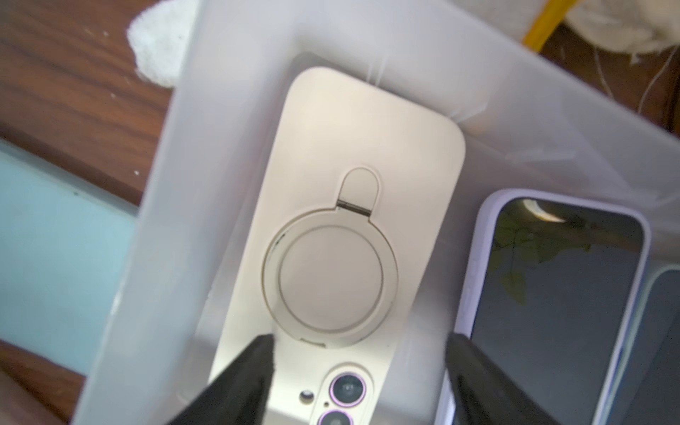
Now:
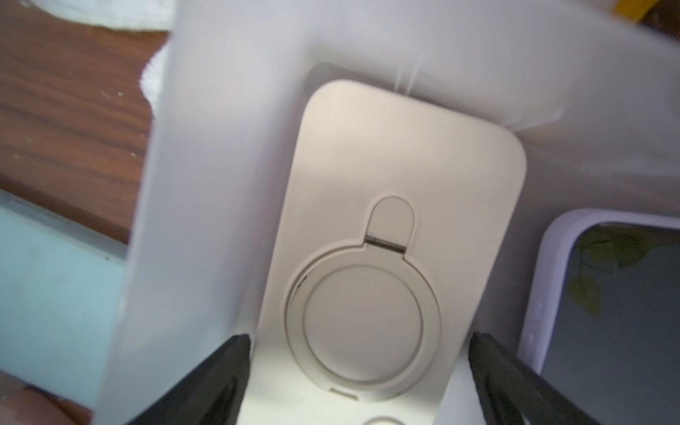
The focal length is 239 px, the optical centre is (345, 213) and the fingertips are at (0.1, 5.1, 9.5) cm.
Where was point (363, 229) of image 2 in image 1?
[336, 194]
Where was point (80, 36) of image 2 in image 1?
out of view
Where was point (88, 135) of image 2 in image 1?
[64, 69]
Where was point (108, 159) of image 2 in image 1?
[84, 96]
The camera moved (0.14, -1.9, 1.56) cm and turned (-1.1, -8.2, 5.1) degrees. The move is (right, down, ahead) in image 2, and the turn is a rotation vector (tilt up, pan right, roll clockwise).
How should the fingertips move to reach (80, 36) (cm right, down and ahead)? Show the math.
Same point in image 1: out of view, so can't triangulate
Depth: about 10.4 cm
Right of the camera: about -11.6 cm
Down from the camera: about -7.2 cm
Offset = (right, down, depth) - fingertips = (-11.6, -7.2, 10.4) - (0.1, 5.1, 9.5) = (-11.7, -12.3, 0.9) cm
Between the fingers? no
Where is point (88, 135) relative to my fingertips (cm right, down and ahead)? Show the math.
Same point in image 1: (64, 69)
Lens distortion: small
Without the rotation = (64, 69) rotated by (1.1, 8.2, -5.1) degrees = (122, 104)
Shift in x = 122 - 88 = 34 px
Pixels from centre = 122 - 345 = -223 px
Depth = (focal length * move right - pixels from centre * move ahead) / shift = (239 * 0.14 - (-223) * 1.56) / 34 = (33.46 - (-347.88)) / 34 = 381.34 / 34 = 11.2 cm
Right of the camera: about -12.1 cm
Down from the camera: about -3.4 cm
Offset = (right, down, depth) - fingertips = (-12.1, -3.4, 11.2) - (0.1, 5.1, 9.5) = (-12.2, -8.5, 1.7) cm
Between the fingers? no
